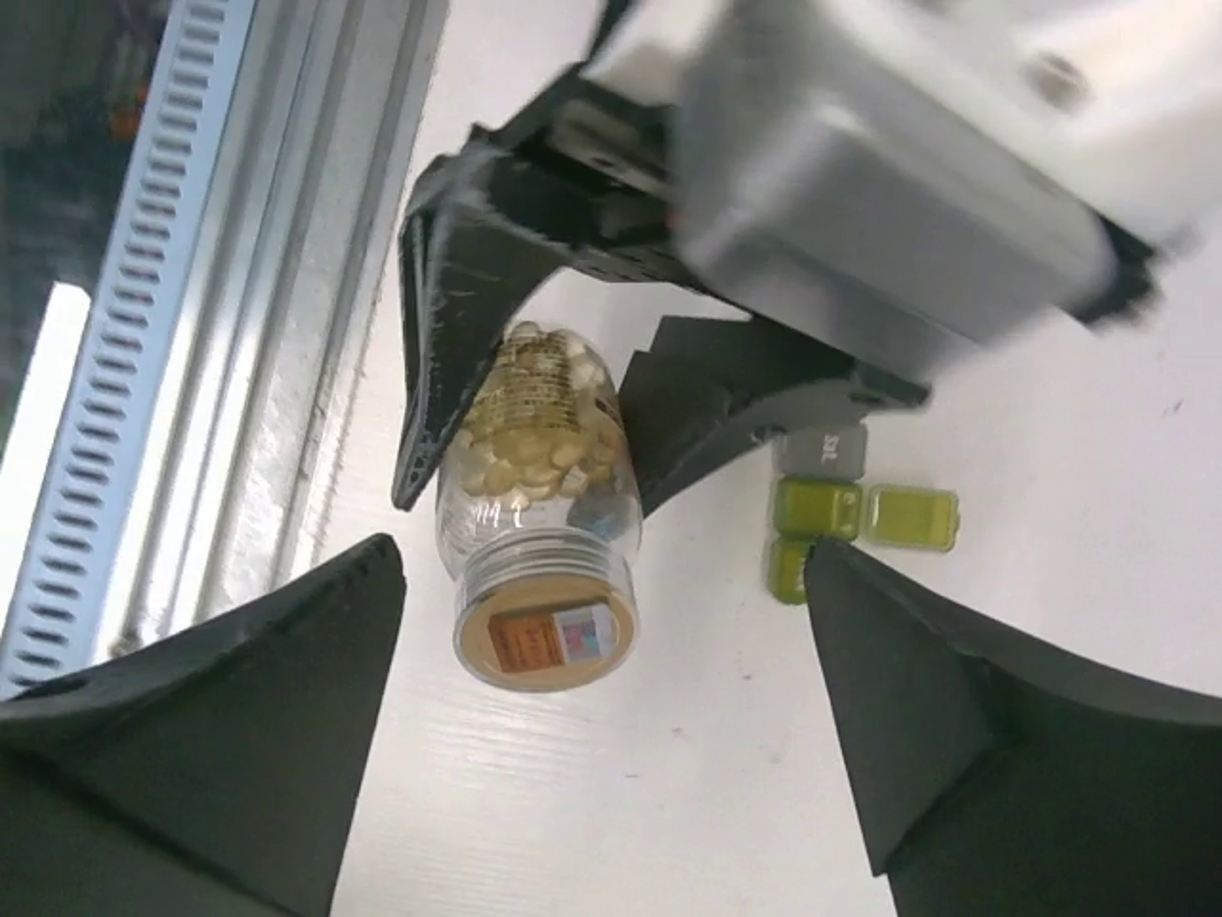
Looking at the picture, what's the actual width of the bottle at (537, 488)?
My estimate is 0.048 m.
length the bottle at (537, 488) please
Around 0.095 m long.
longest dimension the label at (531, 640)
Around 0.026 m long.
So how far away from us is the label at (531, 640) in this picture?
The camera is 0.157 m from the label at (531, 640).
